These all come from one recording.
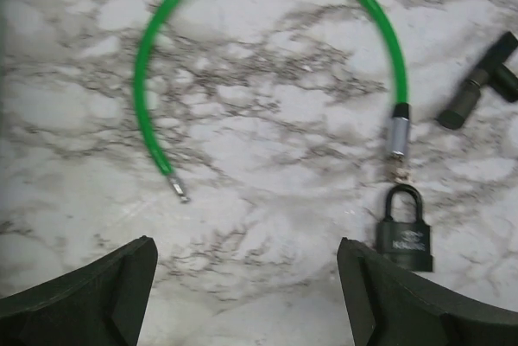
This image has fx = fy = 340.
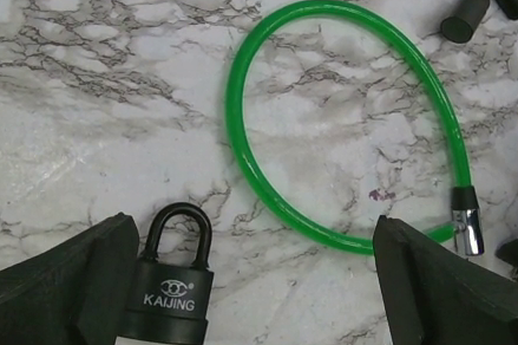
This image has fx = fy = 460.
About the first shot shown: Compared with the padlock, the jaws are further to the left in the image.
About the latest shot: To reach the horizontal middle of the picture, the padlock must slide right.
